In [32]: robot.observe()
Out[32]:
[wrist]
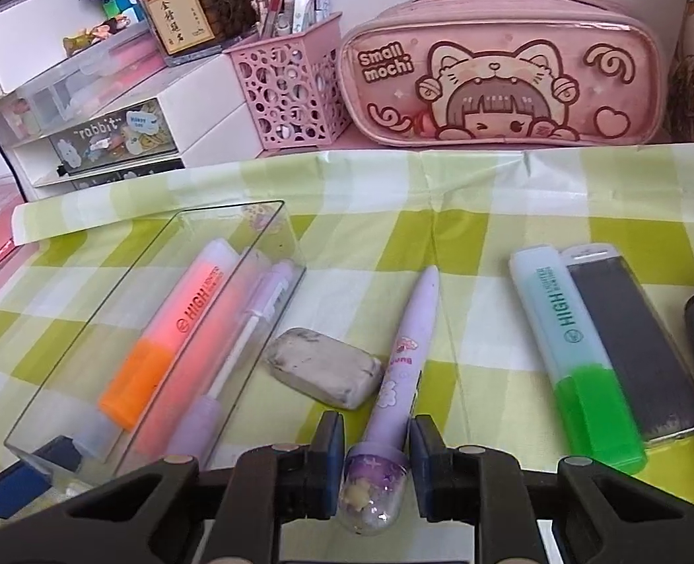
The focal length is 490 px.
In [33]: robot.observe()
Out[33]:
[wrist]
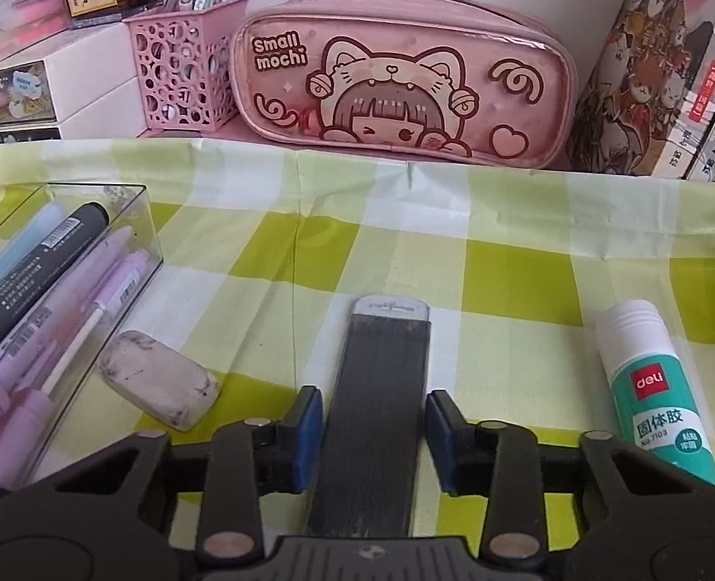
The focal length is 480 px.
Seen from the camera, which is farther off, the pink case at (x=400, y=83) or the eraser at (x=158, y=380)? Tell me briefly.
The pink case is further.
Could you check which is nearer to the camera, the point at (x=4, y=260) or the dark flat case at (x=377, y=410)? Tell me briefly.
I'd say the dark flat case at (x=377, y=410).
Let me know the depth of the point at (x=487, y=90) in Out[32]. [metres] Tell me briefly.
0.296m from the camera.
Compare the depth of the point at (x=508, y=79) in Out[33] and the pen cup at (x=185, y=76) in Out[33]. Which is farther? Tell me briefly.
Farther: the pen cup at (x=185, y=76) in Out[33]
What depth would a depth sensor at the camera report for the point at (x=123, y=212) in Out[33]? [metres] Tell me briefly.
It's 0.196m away.
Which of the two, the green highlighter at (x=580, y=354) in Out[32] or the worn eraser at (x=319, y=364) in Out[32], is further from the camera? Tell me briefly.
The worn eraser is the more distant one.
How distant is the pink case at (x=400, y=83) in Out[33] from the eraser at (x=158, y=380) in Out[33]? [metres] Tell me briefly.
That's roughly 0.218m.
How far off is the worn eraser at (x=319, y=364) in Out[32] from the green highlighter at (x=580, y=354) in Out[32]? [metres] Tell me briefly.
Just about 0.103m.
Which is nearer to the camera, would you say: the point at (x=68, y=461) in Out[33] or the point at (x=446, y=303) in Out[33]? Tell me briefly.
The point at (x=68, y=461) in Out[33] sits closer.
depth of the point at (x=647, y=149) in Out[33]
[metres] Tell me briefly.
Around 0.204m.
